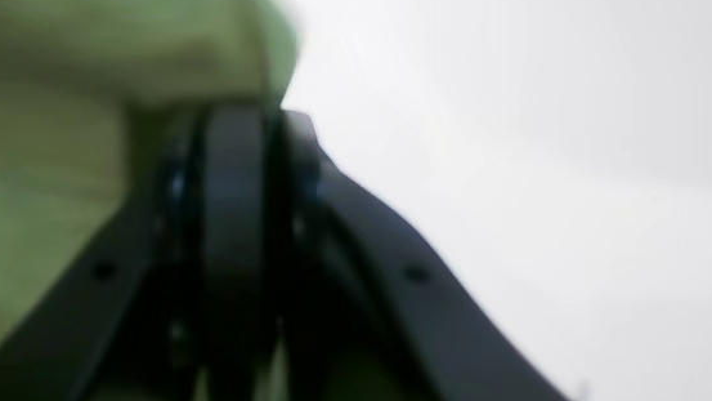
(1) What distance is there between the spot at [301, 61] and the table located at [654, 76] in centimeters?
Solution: 9.0
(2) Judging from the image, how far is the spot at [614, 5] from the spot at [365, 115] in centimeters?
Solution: 6.7
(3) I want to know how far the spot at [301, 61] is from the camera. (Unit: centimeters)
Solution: 17.4
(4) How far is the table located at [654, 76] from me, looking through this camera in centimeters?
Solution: 19.2
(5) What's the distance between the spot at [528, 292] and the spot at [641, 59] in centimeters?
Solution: 6.5
